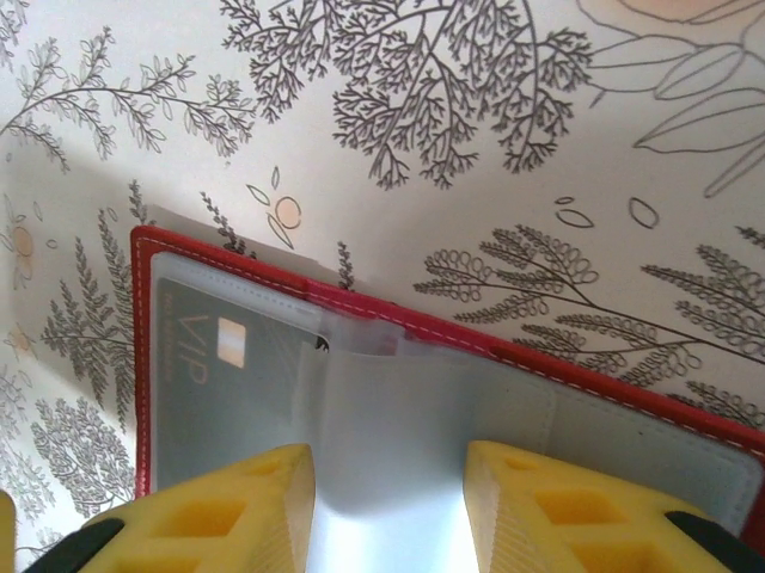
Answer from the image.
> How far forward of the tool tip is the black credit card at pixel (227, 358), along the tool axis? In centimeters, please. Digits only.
2.6
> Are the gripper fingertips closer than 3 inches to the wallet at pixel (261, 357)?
Yes
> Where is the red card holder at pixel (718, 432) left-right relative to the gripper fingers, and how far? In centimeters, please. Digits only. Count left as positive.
-5.2
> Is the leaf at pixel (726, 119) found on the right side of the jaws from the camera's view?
Yes
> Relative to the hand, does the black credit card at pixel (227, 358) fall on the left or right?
left
